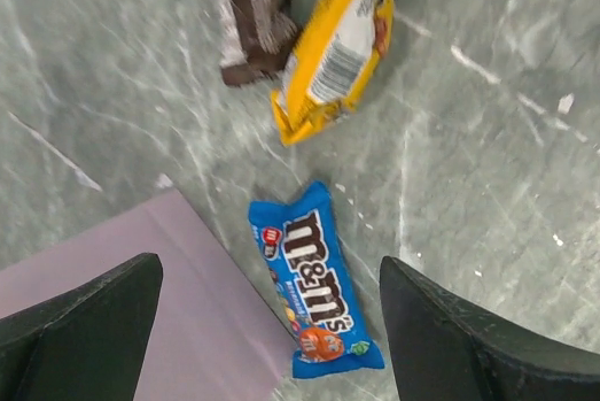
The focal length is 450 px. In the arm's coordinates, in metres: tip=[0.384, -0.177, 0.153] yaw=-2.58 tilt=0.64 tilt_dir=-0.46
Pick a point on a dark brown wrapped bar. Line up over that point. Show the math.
Dark brown wrapped bar: pixel (251, 14)
Going straight down, the gripper lands at: (378, 169)
Offset right in the picture ≈ -0.064 m
Offset up in the picture ≈ 0.088 m
Picture right, in the arm's axes = (cos(yaw), sin(yaw)) = (cos(-2.58), sin(-2.58)) = (-0.846, -0.533)
Picture up, in the arm's axes = (-sin(yaw), cos(yaw)) = (0.533, -0.846)
Move = offset right · picture right + offset up · picture up = -0.064 · (-0.846, -0.533) + 0.088 · (0.533, -0.846) = (0.101, -0.040) m
New position = tip + move = (0.384, -0.177) + (0.101, -0.040) = (0.485, -0.217) m
Distance to move = √(0.101² + (-0.040)²) = 0.109 m
Lined up before moving (within 0.02 m)? 0.109 ≥ 0.02, so no
